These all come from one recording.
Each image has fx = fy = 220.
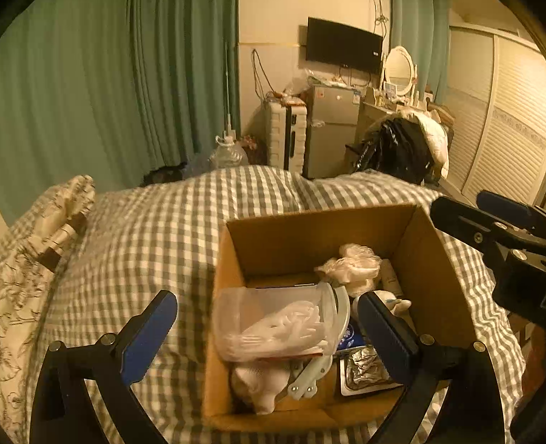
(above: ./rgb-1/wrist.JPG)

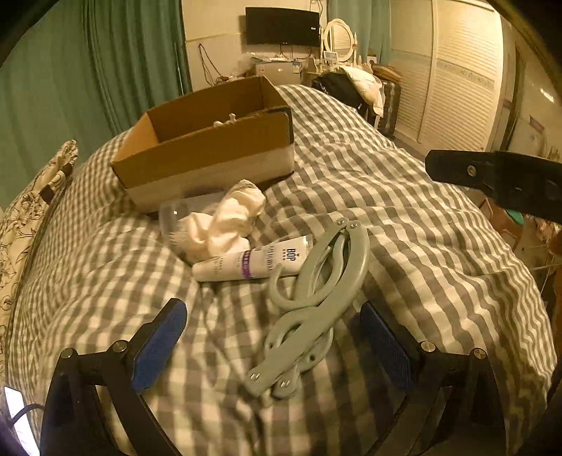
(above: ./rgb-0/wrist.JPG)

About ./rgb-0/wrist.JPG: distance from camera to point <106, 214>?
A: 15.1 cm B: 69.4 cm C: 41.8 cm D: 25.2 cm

D

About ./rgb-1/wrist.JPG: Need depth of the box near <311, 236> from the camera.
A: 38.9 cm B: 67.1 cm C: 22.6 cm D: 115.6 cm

C

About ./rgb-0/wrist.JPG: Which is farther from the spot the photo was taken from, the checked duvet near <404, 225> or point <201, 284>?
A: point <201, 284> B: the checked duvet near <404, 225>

A

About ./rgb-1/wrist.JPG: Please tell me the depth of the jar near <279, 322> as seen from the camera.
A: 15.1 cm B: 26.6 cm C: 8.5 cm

A

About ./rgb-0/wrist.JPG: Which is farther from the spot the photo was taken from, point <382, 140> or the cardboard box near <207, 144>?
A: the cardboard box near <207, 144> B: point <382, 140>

B

